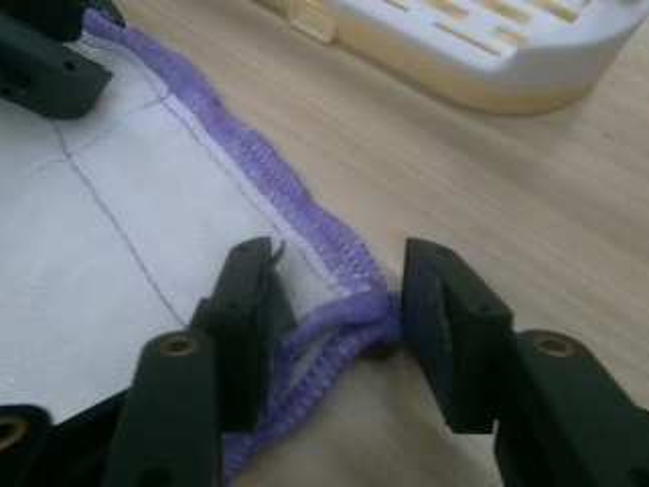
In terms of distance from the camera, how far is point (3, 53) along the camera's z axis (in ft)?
0.366

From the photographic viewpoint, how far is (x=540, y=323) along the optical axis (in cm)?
11.3

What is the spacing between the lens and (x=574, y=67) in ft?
0.397

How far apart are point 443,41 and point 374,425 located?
0.107m

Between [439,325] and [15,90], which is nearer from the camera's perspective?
[439,325]

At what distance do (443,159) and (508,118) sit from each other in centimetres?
2.5

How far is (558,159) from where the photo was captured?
13.1cm

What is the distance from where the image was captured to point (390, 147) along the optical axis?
0.438 feet

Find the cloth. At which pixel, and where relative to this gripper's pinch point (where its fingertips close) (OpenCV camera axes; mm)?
[71,234], offset (-61, -9, -14)

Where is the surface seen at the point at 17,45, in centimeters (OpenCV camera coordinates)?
(-8.1, -5.2, 11.1)

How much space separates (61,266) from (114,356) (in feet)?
0.082

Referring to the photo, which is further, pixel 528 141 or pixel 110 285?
pixel 528 141

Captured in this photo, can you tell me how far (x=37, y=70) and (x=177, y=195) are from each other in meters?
0.058

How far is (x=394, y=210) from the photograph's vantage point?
12.5cm

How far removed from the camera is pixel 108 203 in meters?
0.105

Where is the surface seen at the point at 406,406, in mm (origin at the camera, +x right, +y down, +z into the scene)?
(19, 39, 105)

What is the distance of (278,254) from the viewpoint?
94 mm

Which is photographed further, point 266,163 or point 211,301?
point 266,163
